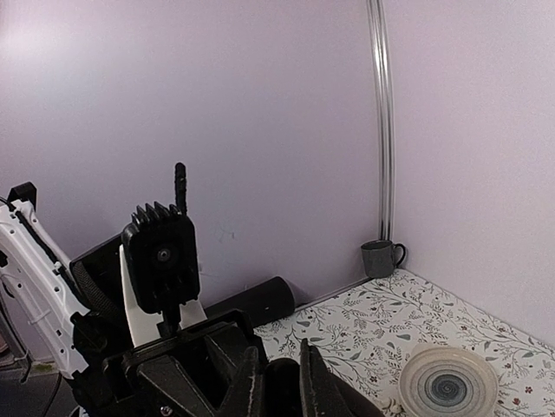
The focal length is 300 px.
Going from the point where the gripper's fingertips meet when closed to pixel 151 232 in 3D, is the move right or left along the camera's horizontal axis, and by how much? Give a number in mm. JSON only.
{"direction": "left", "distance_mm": 60}

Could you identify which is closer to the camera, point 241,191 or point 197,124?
point 197,124

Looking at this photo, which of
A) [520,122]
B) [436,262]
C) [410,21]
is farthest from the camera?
[436,262]

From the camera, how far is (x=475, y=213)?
55.9 cm

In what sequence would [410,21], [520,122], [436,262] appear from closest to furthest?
[520,122]
[410,21]
[436,262]

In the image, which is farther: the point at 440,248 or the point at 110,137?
the point at 440,248

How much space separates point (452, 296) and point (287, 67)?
0.678 meters

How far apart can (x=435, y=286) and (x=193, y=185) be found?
2.130 ft

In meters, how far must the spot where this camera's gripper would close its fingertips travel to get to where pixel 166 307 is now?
0.075

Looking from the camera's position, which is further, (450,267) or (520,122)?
(450,267)

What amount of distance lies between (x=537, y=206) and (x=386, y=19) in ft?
1.901

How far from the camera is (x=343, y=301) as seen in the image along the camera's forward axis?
697 millimetres

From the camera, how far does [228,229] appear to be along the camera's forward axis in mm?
639

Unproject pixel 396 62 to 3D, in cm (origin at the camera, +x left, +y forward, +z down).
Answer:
(-30.3, 65.8, -37.1)

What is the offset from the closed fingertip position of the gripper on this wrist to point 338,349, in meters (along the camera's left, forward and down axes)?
(-0.120, 0.448, 0.235)

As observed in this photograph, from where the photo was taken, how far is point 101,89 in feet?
1.506

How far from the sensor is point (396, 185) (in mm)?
769

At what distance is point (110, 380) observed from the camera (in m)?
0.125

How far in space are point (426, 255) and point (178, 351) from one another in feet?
2.391

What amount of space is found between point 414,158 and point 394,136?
8.5 centimetres

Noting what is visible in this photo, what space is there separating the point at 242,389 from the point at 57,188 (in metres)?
0.584

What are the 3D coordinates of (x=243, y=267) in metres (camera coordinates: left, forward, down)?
(0.082, 0.676, 0.140)

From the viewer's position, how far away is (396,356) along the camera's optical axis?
49.4 centimetres

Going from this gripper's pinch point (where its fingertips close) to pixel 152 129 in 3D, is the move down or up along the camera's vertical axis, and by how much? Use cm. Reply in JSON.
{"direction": "up", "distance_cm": 20.2}

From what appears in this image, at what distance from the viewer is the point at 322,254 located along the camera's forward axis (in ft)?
2.517

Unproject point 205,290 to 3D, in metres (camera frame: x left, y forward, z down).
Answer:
(0.167, 0.648, 0.192)

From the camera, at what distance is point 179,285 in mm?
141
